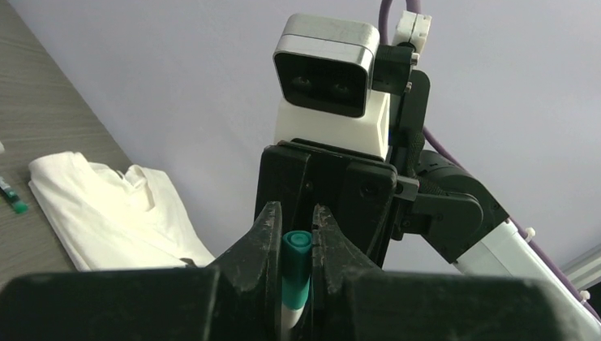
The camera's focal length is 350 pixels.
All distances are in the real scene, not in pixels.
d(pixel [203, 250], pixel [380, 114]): 19 in
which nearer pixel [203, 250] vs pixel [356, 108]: pixel [356, 108]
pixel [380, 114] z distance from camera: 7 in
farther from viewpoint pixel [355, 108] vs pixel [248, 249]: pixel [355, 108]
